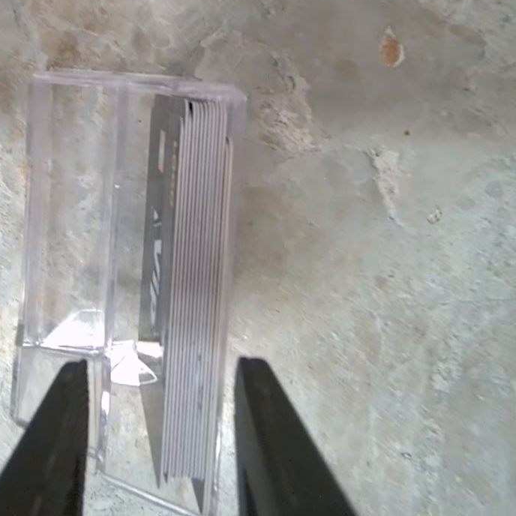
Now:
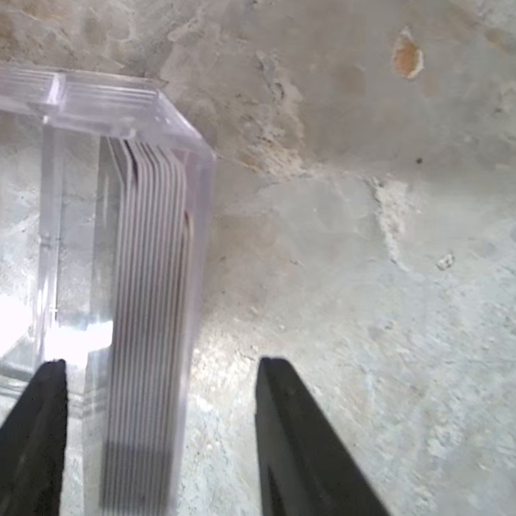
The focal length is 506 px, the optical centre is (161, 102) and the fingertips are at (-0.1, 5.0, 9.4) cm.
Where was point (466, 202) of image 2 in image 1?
[447, 165]
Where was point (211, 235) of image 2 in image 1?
[239, 204]
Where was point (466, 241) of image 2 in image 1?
[449, 198]
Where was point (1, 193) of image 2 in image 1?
[64, 178]
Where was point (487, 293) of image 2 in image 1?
[470, 241]
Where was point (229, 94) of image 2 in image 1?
[250, 86]
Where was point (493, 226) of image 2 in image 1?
[470, 184]
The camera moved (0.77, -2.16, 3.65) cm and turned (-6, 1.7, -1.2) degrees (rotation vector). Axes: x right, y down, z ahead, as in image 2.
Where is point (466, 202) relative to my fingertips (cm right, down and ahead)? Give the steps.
Same point in image 1: (447, 165)
Lens distortion: small
Without the rotation = (447, 165) rotated by (6, -1.7, 1.2) degrees = (425, 117)
Shift in y = 117 - 202 = -85 px
Pixels from centre = 117 - 102 = 15 px
Depth = (focal length * move down - pixels from centre * move ahead) / shift = (506 * (-2.16) - 15 * 3.65) / (-85) = (-1092.96 - 54.75) / (-85) = -1147.71 / (-85) = 13.5 cm
Right of the camera ~ 8.2 cm
Down from the camera ~ 2.5 cm
Offset = (right, down, depth) - fingertips = (8.2, 2.5, 13.5) - (-0.1, 5.0, 9.4) = (8.3, -2.5, 4.1) cm
Between the fingers? no
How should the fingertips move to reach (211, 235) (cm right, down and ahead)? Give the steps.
Same point in image 1: (239, 204)
Lens distortion: small
Without the rotation = (239, 204) rotated by (6, -1.7, 1.2) degrees = (221, 151)
Shift in y = 151 - 235 = -84 px
Pixels from centre = 151 - 102 = 49 px
Depth = (focal length * move down - pixels from centre * move ahead) / shift = (506 * (-2.16) - 49 * 3.65) / (-84) = (-1092.96 - 178.85) / (-84) = -1271.81 / (-84) = 15.1 cm
Right of the camera ~ 1.5 cm
Down from the camera ~ 3.7 cm
Offset = (right, down, depth) - fingertips = (1.5, 3.7, 15.1) - (-0.1, 5.0, 9.4) = (1.6, -1.3, 5.7) cm
Between the fingers? no
